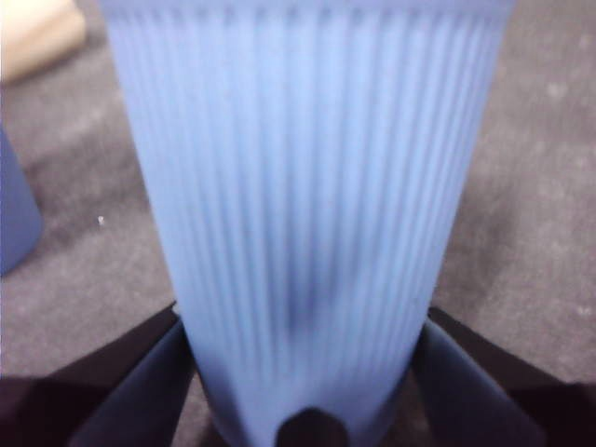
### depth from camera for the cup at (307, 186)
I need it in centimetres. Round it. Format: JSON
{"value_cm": 6}

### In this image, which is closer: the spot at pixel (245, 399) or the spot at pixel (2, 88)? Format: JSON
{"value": "spot at pixel (245, 399)"}

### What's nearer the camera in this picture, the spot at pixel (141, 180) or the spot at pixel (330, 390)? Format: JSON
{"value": "spot at pixel (330, 390)"}

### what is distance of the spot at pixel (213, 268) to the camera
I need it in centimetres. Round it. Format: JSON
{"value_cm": 7}

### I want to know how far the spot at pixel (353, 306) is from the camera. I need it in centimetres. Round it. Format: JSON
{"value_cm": 7}

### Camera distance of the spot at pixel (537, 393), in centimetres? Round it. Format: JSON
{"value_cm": 6}

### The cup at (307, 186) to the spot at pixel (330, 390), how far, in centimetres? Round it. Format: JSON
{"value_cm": 4}

